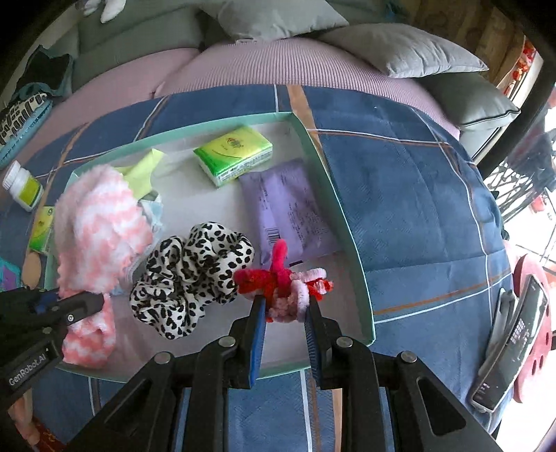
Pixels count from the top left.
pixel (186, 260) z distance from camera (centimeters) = 13.3
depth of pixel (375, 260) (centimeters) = 16.7
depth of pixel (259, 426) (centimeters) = 11.4
